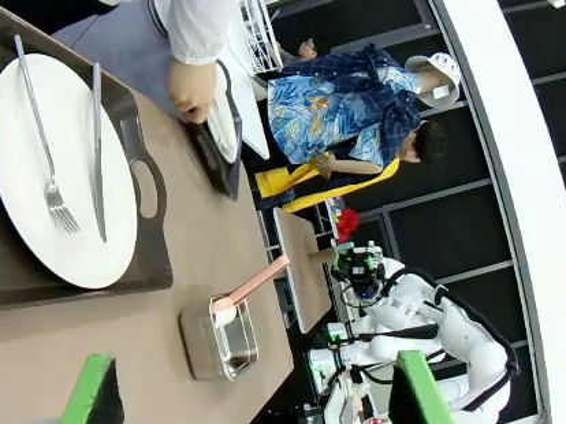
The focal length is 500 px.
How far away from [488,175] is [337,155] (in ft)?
9.056

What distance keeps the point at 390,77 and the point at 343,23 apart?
305.5 centimetres

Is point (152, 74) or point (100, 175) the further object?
point (152, 74)

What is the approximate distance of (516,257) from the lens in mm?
4206

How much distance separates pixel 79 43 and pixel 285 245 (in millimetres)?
1393

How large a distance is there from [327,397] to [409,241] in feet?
8.706

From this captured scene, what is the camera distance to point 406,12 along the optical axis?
4520 millimetres

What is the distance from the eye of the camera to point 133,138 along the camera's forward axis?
0.671 m

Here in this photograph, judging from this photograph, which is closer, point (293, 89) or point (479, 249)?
point (293, 89)

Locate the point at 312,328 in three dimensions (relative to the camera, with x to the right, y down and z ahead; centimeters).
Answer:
(14.4, 55.9, 234.1)

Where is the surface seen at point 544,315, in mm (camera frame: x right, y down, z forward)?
(2331, 890, 3935)

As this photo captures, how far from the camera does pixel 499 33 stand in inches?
162.16

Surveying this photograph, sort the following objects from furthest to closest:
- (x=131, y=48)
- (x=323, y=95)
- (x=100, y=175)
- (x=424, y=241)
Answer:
(x=424, y=241), (x=131, y=48), (x=323, y=95), (x=100, y=175)

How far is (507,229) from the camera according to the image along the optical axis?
4267 mm

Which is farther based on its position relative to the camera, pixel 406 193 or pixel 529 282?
pixel 406 193

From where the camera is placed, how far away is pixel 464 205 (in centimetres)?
444.6

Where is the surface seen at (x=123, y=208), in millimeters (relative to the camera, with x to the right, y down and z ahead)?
(-192, -5, 582)

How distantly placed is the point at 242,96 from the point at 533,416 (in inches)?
165.93

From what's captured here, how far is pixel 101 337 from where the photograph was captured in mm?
493

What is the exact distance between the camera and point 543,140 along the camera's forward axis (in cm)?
401.1

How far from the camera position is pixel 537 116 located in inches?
158.41

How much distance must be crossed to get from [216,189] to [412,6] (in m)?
4.222

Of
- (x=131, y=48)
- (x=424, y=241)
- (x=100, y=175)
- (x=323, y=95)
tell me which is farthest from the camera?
(x=424, y=241)
